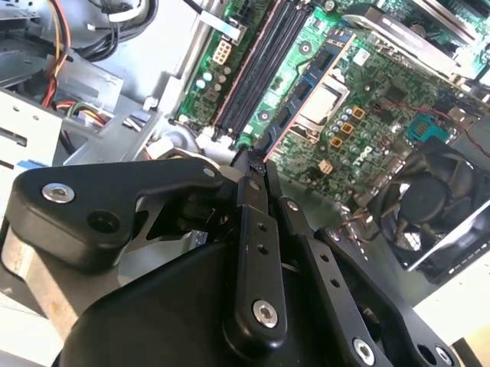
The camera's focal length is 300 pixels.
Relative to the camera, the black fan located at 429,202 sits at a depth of 249 mm.
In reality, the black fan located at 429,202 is 90 mm wide.
